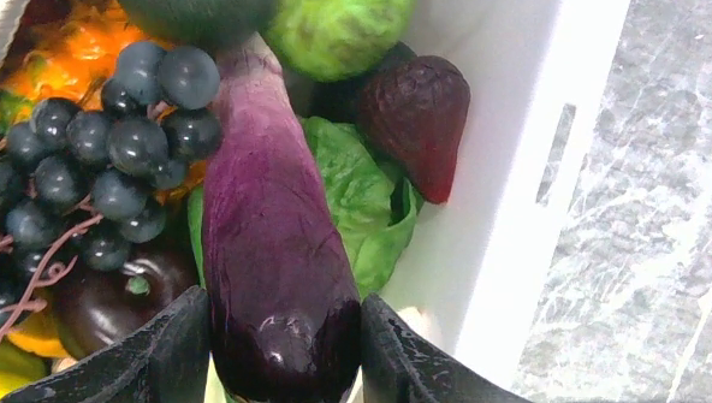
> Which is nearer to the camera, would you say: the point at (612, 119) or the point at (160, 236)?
The point at (160, 236).
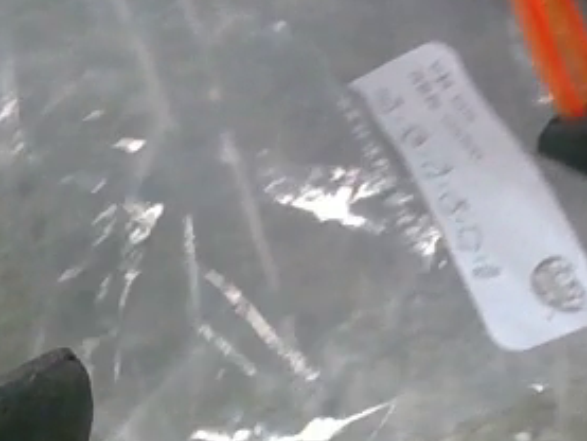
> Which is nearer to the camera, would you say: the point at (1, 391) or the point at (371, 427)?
The point at (1, 391).
